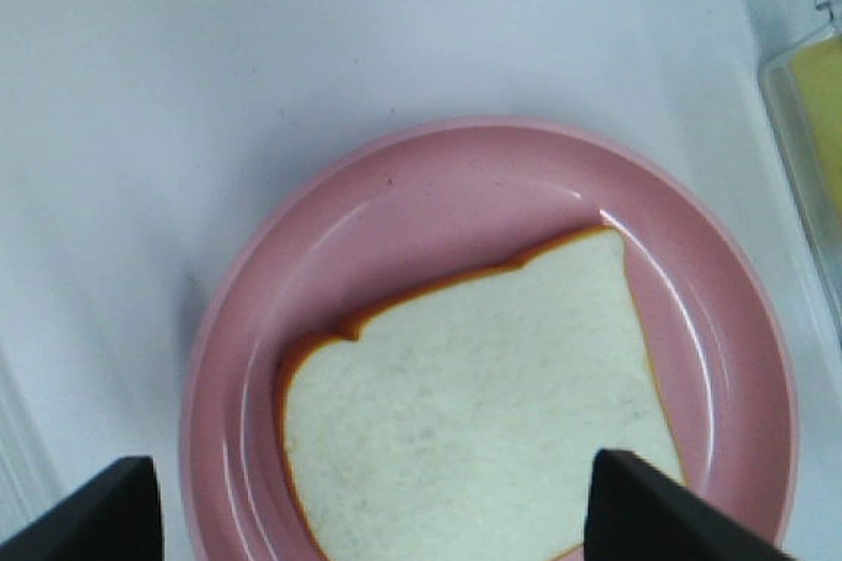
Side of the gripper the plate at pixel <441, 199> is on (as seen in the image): right
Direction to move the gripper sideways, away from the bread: left.
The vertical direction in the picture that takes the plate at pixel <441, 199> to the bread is down.
